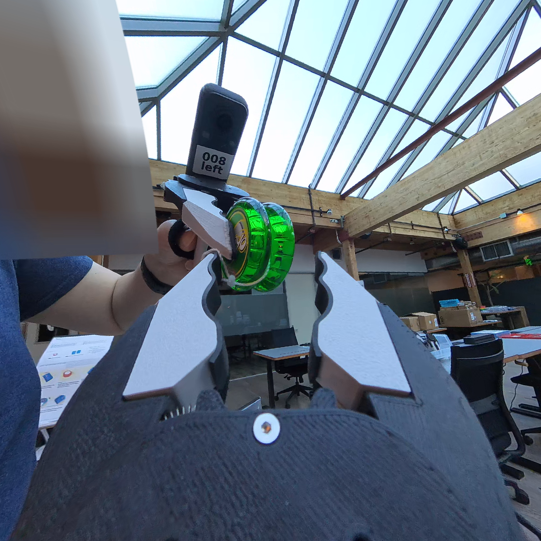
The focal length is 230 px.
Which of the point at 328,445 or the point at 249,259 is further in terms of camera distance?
the point at 249,259

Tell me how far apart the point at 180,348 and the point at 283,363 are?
3.040 metres

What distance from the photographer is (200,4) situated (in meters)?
2.756

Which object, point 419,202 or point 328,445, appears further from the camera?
point 419,202

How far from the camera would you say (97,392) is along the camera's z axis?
6.1 cm

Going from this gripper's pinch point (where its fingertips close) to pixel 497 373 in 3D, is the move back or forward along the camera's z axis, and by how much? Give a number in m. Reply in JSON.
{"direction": "forward", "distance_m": 1.214}

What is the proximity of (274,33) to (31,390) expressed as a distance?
4.692m

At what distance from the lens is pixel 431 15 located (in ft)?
11.931

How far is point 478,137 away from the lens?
10.085 feet

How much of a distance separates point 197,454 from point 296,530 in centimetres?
2.2

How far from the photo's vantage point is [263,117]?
13.076 ft

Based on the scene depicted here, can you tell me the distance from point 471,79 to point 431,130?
2213 millimetres

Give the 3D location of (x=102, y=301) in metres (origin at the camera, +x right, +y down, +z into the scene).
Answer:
(-0.272, 0.050, 0.367)

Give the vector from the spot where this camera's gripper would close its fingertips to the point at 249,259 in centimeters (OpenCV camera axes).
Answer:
(-1.0, 0.7, -3.0)

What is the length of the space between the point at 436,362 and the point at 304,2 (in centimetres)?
482.4

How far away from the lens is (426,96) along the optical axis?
4.469m

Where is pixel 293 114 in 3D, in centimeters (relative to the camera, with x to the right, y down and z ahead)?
(42.7, -285.9, 416.8)

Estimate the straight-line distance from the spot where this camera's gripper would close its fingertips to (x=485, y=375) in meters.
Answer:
1.839

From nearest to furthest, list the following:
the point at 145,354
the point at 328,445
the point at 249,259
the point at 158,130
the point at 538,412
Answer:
the point at 328,445
the point at 145,354
the point at 249,259
the point at 538,412
the point at 158,130

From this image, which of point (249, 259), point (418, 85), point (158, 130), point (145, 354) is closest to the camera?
point (145, 354)

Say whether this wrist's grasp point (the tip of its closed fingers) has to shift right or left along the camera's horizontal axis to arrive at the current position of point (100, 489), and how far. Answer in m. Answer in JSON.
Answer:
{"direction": "left", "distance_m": 0.030}

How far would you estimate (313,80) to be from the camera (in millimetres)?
3858

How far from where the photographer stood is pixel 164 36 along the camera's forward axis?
2.701 metres

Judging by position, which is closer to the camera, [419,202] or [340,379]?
[340,379]

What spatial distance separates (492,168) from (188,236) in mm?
4272

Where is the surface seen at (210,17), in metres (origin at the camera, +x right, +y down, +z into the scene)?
(-0.777, -3.275, 2.933)

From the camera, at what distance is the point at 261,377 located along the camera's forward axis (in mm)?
4924
